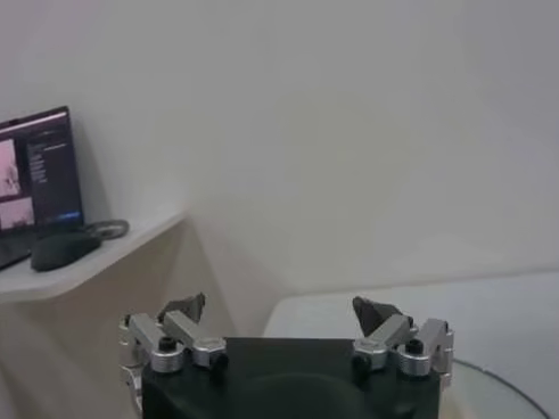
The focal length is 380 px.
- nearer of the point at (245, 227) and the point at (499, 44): the point at (499, 44)
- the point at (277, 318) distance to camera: 67.5 cm
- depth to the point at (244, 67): 68.1 cm
